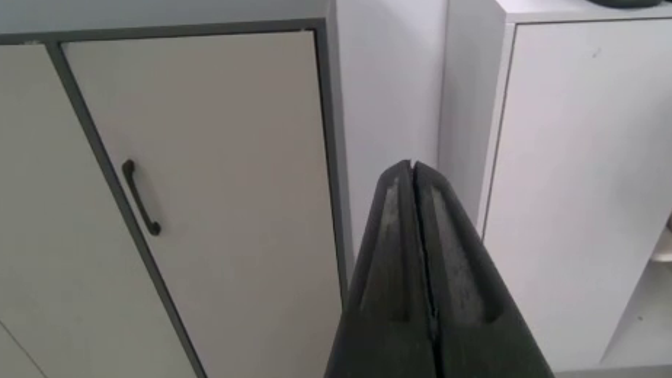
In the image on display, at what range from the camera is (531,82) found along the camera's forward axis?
514mm

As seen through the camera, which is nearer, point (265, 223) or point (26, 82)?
point (26, 82)

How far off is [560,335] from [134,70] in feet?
2.627

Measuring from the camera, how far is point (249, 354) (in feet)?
2.718

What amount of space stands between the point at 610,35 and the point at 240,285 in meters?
0.580

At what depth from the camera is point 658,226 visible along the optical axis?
65.9 centimetres

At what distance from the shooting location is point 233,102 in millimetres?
526

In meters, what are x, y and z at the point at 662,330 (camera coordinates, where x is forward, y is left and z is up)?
(0.917, -0.678, -0.295)

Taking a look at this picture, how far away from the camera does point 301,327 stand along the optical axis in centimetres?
78.6

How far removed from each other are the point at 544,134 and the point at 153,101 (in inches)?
17.81

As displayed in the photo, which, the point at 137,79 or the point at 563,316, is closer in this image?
the point at 137,79

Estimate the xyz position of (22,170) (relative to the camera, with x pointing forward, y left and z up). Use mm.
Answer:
(584, 370, 21)

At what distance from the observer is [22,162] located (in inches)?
22.70

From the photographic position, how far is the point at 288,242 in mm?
657

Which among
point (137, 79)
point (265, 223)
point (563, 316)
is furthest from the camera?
point (563, 316)

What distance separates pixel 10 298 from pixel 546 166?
78.8cm

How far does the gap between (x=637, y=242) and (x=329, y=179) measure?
1.584 ft

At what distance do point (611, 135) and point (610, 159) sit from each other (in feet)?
0.121

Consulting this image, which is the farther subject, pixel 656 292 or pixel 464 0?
pixel 656 292

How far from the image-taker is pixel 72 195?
0.605 m

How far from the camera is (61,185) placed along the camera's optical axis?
1.956 feet

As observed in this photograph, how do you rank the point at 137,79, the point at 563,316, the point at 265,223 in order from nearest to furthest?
1. the point at 137,79
2. the point at 265,223
3. the point at 563,316

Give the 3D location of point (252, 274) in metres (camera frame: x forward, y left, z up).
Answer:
(0.698, 0.121, -0.124)
